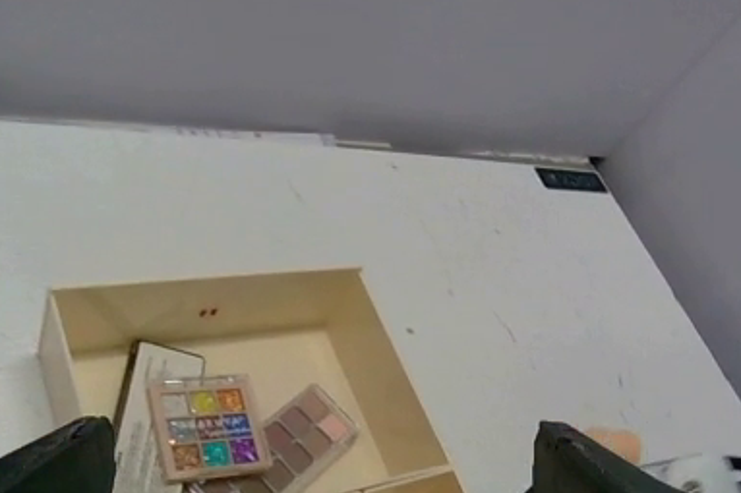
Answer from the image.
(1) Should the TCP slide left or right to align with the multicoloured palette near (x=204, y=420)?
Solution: Looks like left.
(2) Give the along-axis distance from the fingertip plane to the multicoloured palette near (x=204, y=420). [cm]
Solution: 19.8 centimeters forward.
